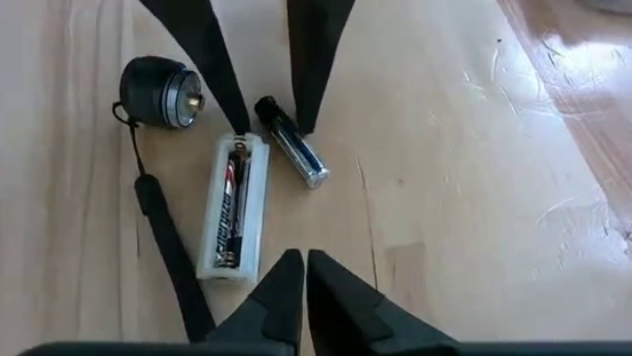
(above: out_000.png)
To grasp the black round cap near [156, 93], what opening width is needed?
1.3 inches
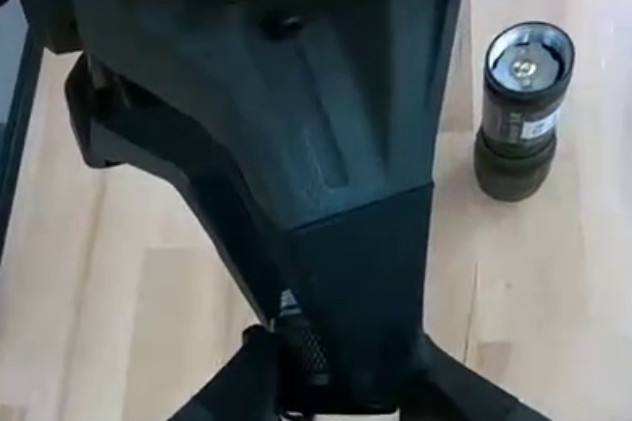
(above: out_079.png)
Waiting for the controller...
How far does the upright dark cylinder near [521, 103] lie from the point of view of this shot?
7.0 inches
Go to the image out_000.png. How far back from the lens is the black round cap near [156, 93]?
5.7 inches
